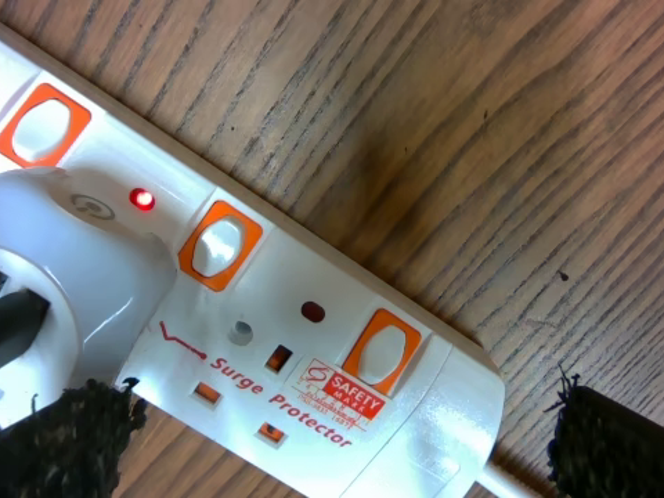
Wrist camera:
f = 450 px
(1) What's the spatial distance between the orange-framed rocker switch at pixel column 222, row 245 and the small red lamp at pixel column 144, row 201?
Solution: Roughly 0.9 in.
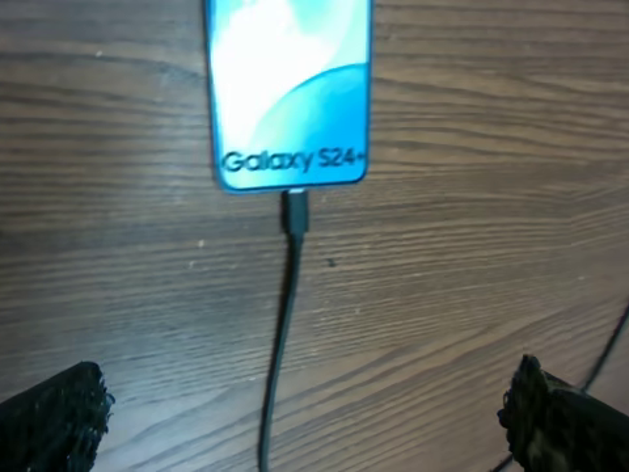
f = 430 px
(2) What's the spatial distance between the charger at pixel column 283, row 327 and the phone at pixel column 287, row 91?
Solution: Roughly 4.6 in.
